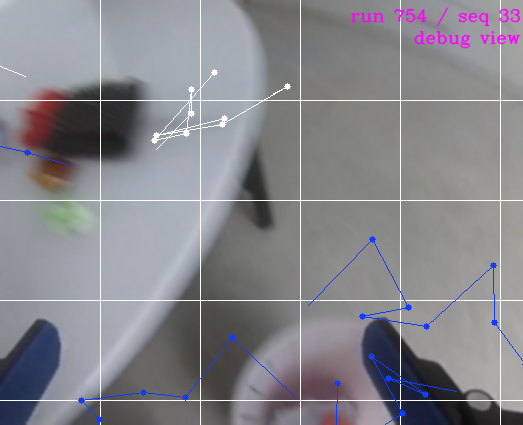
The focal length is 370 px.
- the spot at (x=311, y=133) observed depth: 1.41 meters
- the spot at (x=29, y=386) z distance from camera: 0.08 meters
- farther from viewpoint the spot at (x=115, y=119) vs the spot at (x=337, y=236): the spot at (x=337, y=236)
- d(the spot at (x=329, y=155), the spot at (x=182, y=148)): 1.04 meters
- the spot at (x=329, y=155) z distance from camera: 1.35 meters
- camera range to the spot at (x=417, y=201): 1.21 meters
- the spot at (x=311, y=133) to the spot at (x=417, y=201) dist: 0.48 meters
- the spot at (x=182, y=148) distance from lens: 0.37 meters
